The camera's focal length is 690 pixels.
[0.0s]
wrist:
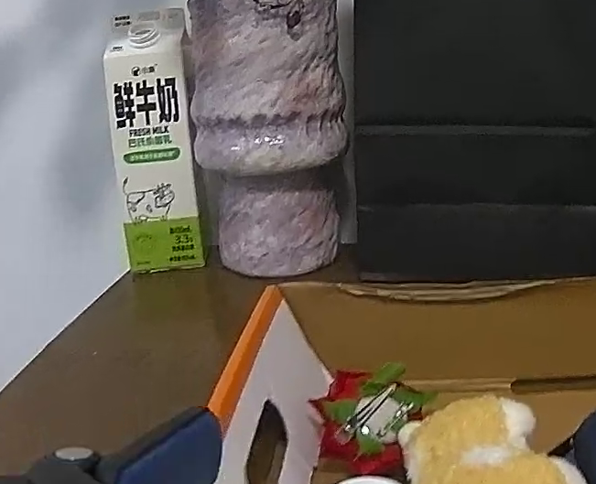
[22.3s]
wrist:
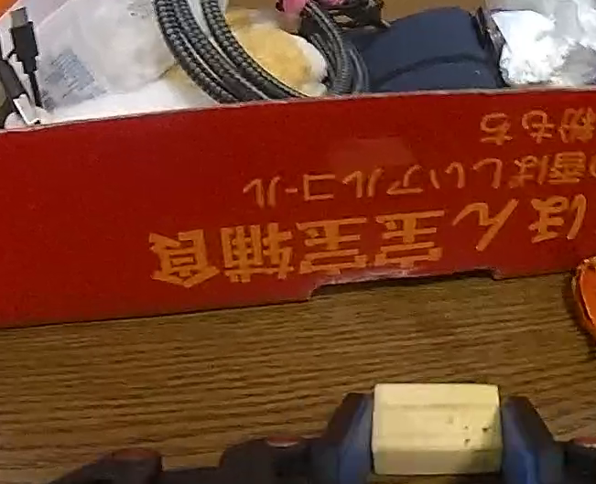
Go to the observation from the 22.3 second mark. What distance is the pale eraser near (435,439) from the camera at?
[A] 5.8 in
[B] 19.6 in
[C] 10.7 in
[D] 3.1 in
[A]
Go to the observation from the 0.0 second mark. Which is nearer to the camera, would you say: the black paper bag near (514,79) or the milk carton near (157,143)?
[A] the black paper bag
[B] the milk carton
[A]
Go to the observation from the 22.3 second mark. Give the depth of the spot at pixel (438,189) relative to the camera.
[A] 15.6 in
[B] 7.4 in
[B]
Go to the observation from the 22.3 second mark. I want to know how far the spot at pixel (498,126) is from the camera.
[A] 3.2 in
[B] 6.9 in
[B]
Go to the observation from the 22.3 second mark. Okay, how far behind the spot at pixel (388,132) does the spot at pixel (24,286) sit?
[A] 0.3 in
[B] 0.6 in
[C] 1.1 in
[C]
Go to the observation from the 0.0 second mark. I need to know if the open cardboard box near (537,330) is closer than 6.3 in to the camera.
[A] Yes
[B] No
[B]
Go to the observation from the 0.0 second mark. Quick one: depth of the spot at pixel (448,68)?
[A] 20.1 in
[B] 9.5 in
[A]
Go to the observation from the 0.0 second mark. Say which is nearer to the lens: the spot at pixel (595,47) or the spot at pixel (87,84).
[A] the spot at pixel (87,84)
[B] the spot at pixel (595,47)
[B]
